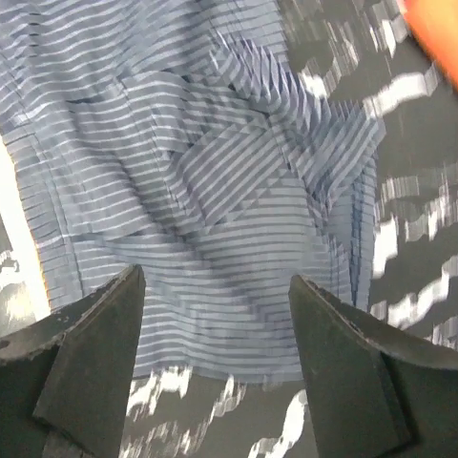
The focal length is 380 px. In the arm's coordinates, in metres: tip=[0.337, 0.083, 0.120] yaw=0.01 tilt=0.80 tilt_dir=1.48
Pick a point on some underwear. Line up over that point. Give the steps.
Underwear: pixel (171, 148)
Spot straight below the gripper: (197, 249)
Gap right in the picture ≈ -0.017 m
Gap up in the picture ≈ 0.068 m
Picture right, in the arm's axes = (cos(yaw), sin(yaw)) = (cos(0.01), sin(0.01)) = (1.000, 0.010)
Picture up, in the arm's axes = (-sin(yaw), cos(yaw)) = (-0.010, 1.000)
Move = gap right * picture right + gap up * picture up = -0.017 * (1.000, 0.010) + 0.068 * (-0.010, 1.000) = (-0.018, 0.068) m
New position = tip + move = (0.337, 0.083) + (-0.018, 0.068) = (0.319, 0.151) m
Distance to move = sqrt((-0.018)^2 + 0.068^2) = 0.070 m
Lined up before the move (within 0.02 m)? 0.070 >= 0.02, so no
